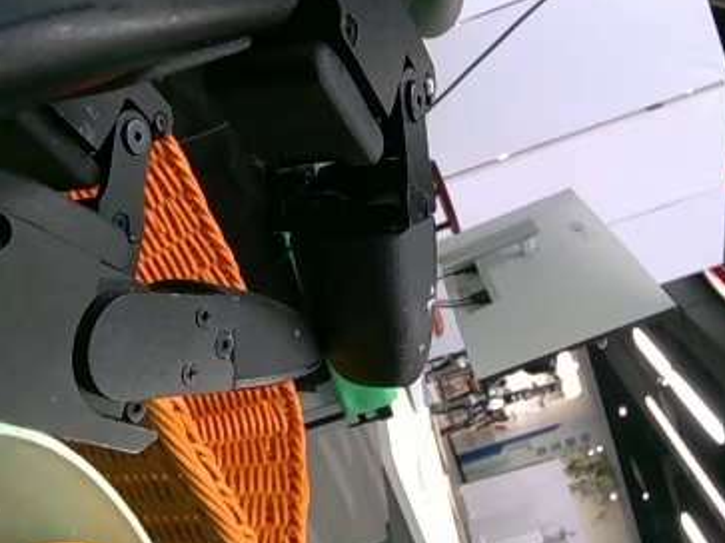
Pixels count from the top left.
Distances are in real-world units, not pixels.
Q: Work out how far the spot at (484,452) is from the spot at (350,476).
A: roughly 2252 millimetres
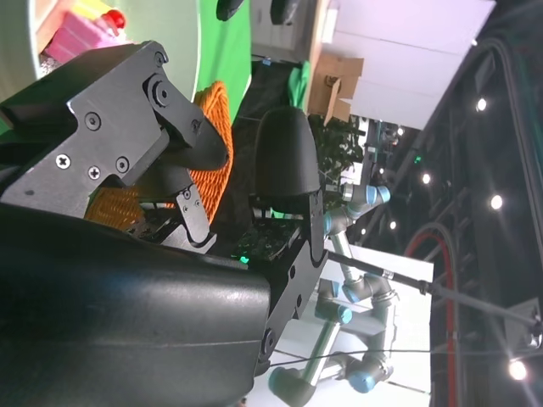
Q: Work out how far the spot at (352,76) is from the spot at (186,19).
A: roughly 2099 millimetres
